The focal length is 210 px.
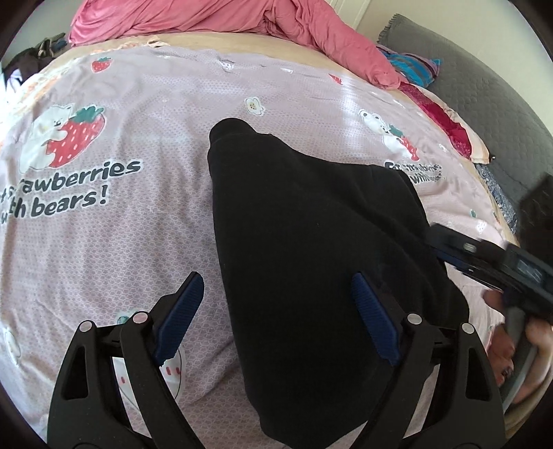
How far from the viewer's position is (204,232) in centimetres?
16.6

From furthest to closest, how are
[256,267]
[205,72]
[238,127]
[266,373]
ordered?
[205,72] → [238,127] → [256,267] → [266,373]

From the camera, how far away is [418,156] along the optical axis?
1.244ft

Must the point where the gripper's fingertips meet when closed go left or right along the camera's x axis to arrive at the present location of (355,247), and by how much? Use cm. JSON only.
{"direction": "right", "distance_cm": 5.3}

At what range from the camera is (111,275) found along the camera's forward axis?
0.12m

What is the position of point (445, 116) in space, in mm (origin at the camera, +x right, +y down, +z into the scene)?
(870, -534, 736)

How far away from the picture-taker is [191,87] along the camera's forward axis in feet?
0.85

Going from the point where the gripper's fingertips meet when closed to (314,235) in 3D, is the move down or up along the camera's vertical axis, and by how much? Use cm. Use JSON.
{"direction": "up", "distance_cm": 2.5}

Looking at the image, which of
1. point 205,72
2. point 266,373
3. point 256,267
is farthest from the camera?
point 205,72

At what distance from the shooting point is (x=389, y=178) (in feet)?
0.66

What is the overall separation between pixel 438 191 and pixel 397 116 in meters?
0.28

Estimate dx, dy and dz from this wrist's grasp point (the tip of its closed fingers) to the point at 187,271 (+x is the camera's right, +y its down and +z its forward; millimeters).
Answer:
(-65, 3, 15)

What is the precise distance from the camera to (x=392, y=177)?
0.669 ft

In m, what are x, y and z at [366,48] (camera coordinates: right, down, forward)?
(0.416, -0.795, 0.677)

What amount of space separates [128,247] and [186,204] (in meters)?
0.06

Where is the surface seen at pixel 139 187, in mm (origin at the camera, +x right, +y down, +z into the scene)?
(-125, -30, 165)

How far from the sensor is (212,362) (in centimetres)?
11.5

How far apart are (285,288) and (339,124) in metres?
0.30

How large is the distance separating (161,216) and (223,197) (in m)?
0.06

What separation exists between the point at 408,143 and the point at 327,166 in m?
0.35

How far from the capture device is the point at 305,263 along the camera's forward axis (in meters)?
0.12

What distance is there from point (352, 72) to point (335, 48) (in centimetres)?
15.4

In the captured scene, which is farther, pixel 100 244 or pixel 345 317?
pixel 100 244

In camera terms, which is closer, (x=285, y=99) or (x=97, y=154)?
(x=97, y=154)

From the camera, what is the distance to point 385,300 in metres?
0.08

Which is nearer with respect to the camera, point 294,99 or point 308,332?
point 308,332

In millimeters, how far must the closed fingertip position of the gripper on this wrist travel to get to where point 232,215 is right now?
47
